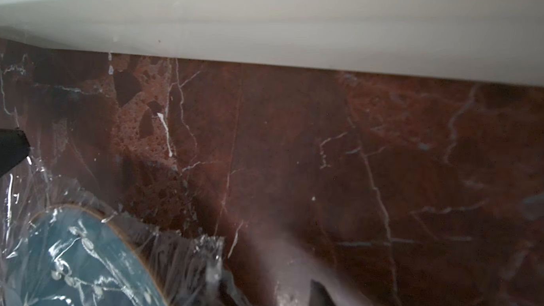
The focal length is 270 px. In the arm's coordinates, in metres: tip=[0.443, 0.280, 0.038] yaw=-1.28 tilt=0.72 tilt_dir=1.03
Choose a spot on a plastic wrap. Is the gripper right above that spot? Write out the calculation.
Plastic wrap: at (96, 281)
Spot straight below the gripper: (291, 266)
Offset right in the picture ≈ -0.092 m
Offset up in the picture ≈ -0.015 m
Picture right, in the arm's axes = (cos(yaw), sin(yaw)) = (cos(-1.28), sin(-1.28)) = (0.287, -0.958)
Picture up, in the arm's axes = (-sin(yaw), cos(yaw)) = (0.958, 0.287)
Move = offset right * picture right + offset up * picture up = -0.092 * (0.287, -0.958) + (-0.015) * (0.958, 0.287) = (-0.041, 0.084) m
New position = tip + move = (0.443, 0.280) + (-0.041, 0.084) = (0.402, 0.364) m
Distance to move = sqrt((-0.041)^2 + 0.084^2) = 0.093 m
Lined up (within 0.02 m)? 0.093 >= 0.02, so no
